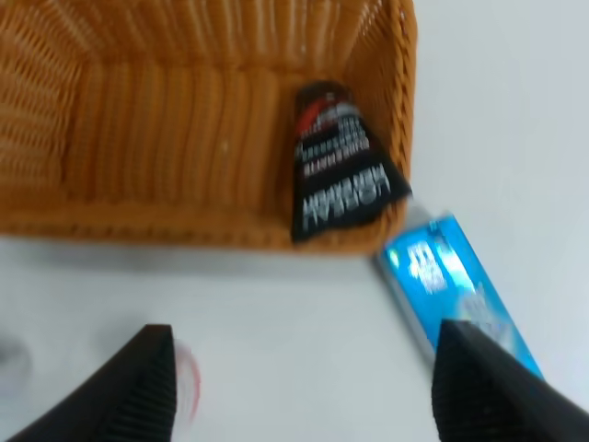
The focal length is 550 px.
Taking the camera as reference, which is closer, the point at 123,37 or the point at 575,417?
the point at 575,417

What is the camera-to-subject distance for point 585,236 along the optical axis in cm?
40.8

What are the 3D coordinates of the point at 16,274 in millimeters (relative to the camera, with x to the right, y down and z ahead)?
(-219, 40, 443)

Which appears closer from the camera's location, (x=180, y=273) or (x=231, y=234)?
(x=231, y=234)

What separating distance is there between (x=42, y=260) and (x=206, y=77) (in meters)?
0.194

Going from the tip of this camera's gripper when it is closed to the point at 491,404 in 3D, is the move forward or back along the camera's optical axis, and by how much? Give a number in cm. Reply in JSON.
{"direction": "back", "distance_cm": 2.8}

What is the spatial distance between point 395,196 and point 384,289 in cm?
12.0

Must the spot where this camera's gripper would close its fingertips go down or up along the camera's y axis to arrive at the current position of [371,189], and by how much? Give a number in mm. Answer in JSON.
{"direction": "up", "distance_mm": 51}

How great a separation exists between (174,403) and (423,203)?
335 mm

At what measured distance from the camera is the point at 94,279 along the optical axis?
0.437 m

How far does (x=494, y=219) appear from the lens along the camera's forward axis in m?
0.416

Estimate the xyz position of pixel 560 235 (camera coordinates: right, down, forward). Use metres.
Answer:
(0.196, 0.008, 0.410)

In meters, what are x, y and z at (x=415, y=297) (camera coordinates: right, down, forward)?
(0.082, 0.049, 0.371)

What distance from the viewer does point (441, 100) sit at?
0.434 meters

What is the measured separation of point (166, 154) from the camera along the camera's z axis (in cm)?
43.5

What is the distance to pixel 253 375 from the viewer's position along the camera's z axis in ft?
1.356

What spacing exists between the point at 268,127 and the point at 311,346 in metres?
0.170

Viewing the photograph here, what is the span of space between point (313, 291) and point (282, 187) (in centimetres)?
8.2

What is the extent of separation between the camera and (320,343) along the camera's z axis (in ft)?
1.352

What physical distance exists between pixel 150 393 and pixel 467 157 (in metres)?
0.373

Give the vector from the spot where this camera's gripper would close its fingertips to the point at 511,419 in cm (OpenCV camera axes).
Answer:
(2.9, -0.1, -3.4)

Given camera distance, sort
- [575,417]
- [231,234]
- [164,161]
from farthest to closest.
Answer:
1. [164,161]
2. [231,234]
3. [575,417]

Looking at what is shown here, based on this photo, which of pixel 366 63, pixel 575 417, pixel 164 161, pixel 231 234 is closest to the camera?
pixel 575 417

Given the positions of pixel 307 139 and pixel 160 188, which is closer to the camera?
pixel 307 139

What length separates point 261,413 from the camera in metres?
0.409

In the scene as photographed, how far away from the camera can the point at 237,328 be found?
1.378 feet

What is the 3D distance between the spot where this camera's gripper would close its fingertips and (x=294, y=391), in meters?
0.303
